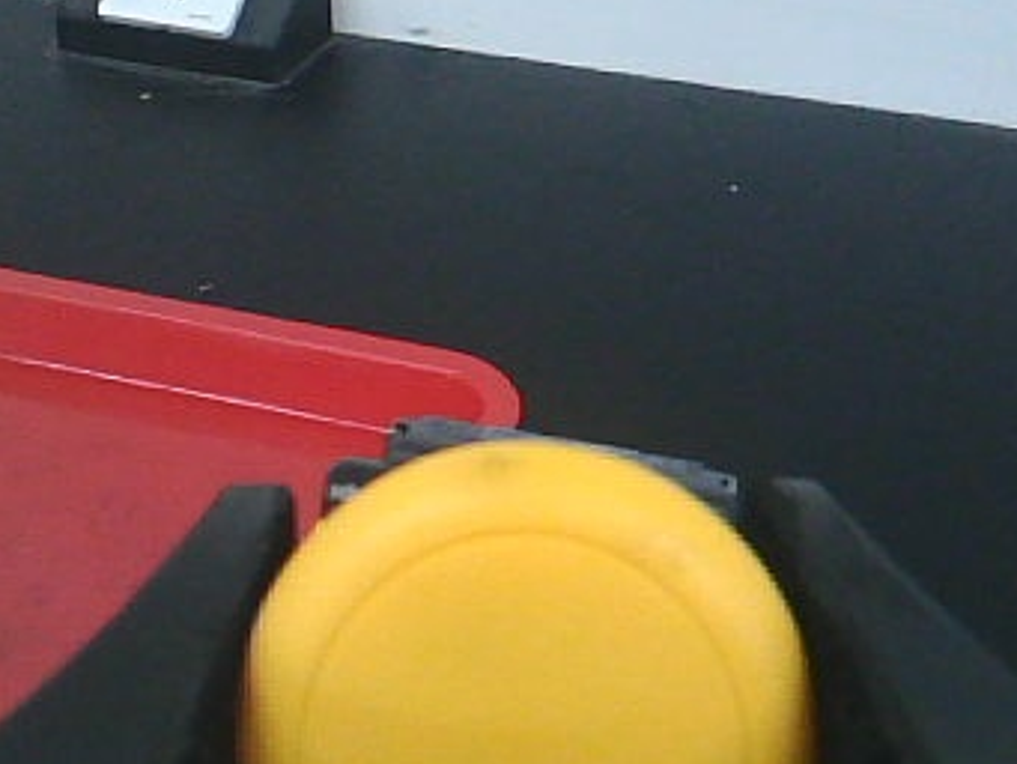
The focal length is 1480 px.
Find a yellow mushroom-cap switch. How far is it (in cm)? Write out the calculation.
Position in the image: (529, 720)
Opposite edges: (246, 714), (809, 714)
Size in pixels = 809 - 246 = 563 px
True size ≈ 3.8 cm
Depth = focal length · true size / size in pixels = 1480 · 3.8 / 563 = 10.0 cm
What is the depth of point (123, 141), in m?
0.823
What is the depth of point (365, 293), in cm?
69.7
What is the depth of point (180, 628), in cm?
9.3
